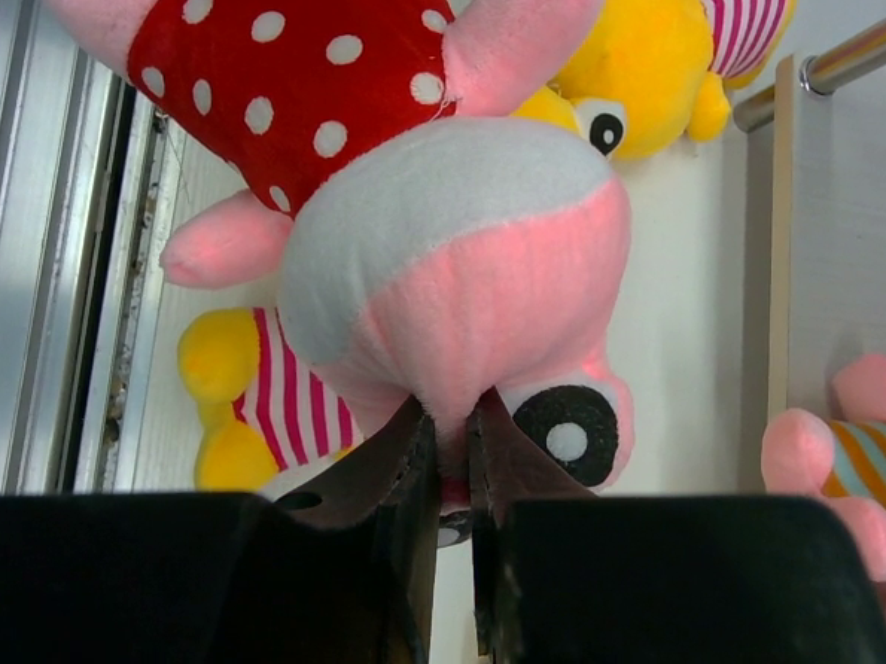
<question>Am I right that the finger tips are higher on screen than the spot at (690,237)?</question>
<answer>No.</answer>
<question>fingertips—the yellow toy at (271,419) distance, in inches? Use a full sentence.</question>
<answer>Right now, the yellow toy at (271,419) is 6.4 inches from the gripper tips.</answer>
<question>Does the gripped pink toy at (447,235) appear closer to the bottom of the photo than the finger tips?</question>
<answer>No.</answer>
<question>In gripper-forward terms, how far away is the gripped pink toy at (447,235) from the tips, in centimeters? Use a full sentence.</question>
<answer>Depth-wise, along the approach, the gripped pink toy at (447,235) lies in front of the fingers by 0.6 centimeters.</answer>
